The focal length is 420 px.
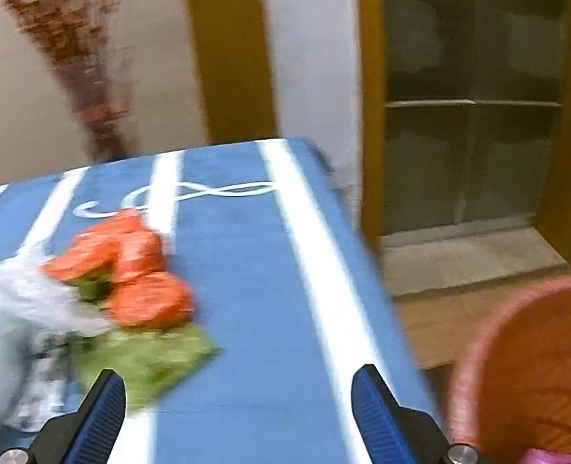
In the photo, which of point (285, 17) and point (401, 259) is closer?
point (285, 17)

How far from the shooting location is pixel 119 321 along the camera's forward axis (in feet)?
0.816

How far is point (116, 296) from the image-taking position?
0.263 metres

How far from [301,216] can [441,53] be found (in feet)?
3.680

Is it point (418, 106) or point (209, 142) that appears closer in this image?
point (209, 142)

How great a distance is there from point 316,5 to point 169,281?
2.541 feet

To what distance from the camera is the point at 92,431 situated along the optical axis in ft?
0.256

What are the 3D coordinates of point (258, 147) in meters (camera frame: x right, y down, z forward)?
(-0.033, -0.105, 0.514)

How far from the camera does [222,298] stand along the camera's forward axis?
0.935ft

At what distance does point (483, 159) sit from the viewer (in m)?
1.441

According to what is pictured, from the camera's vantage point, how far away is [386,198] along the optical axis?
1.465 meters

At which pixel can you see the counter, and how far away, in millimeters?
[241, 437], 195 millimeters

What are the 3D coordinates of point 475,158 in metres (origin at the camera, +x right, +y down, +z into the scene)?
(0.706, -0.281, 1.430)

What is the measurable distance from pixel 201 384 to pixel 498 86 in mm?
1466

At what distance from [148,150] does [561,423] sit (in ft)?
3.093

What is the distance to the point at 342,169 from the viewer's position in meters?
1.043

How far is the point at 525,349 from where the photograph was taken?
0.301m

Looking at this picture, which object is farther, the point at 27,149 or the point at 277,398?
the point at 27,149
